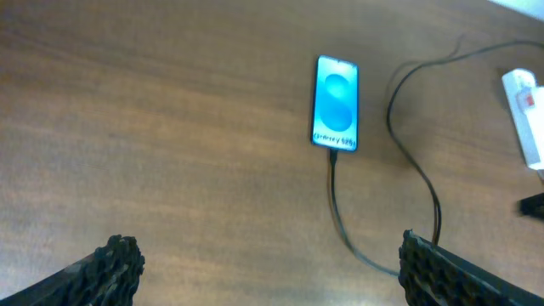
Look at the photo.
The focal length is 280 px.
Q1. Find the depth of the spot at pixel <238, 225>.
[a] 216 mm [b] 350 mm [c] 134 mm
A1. [b]

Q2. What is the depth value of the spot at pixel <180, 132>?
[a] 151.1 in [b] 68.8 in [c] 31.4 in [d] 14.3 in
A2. [d]

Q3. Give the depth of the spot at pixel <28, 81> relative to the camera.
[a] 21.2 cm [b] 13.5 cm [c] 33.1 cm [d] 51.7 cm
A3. [c]

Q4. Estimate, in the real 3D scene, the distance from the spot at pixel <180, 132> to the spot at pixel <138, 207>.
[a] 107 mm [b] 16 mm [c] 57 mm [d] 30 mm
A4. [a]

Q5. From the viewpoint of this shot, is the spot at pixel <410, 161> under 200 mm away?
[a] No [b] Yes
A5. [a]

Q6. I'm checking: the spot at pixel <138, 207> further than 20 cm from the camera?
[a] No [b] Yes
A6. [b]

